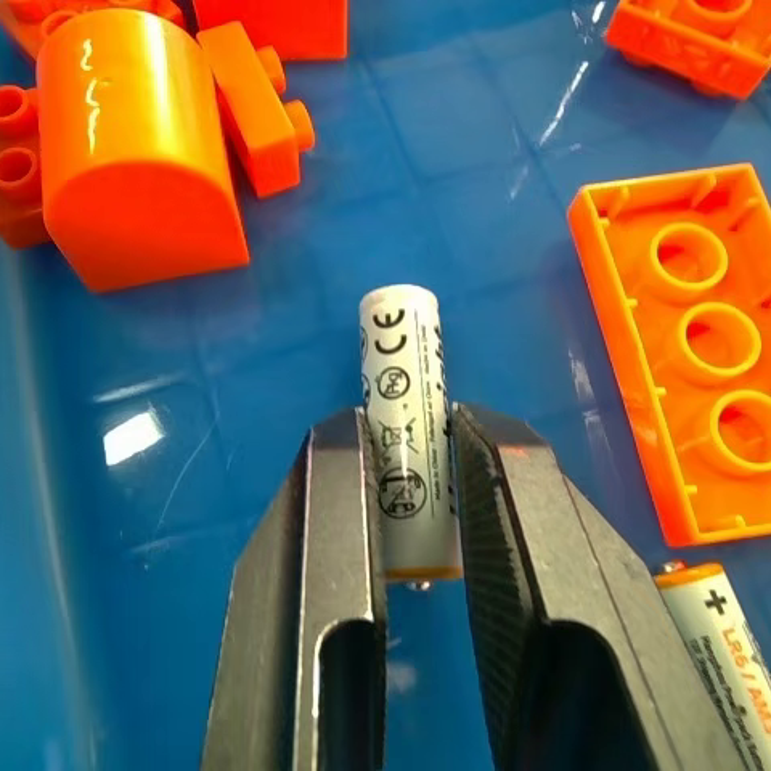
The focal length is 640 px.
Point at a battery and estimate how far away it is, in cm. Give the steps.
Position in the image: (407, 402)
Endpoints: (396, 284), (420, 581)
Span in the image = √((420 − 396)² + (581 − 284)²) = 298 px
Real span ≈ 4.8 cm
Distance = focal length × real span / span in the image = 640 × 4.8 / 298 = 10.3 cm
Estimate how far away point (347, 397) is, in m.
0.119
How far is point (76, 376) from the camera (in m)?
0.118
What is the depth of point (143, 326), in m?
0.122
